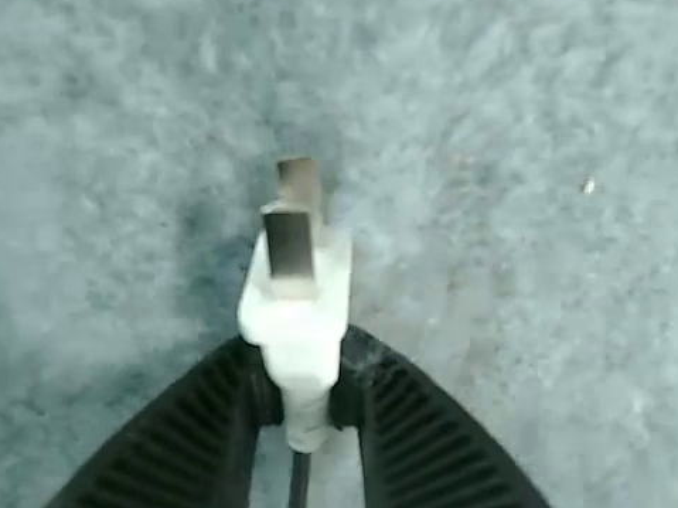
Tell me if the white two-prong plug at pixel 293,299 is nearer to the camera than 20 cm.
Answer:
yes
Compute the depth of the spot at 54,398 in camera coordinates.
Answer:
Close to 11.4 cm.
Determine whether the spot at 561,382 or the spot at 368,258 is closer to the camera.
Answer:
That's the spot at 368,258.
Depth reading at the spot at 41,406?
Answer:
Maybe 11.5 cm.
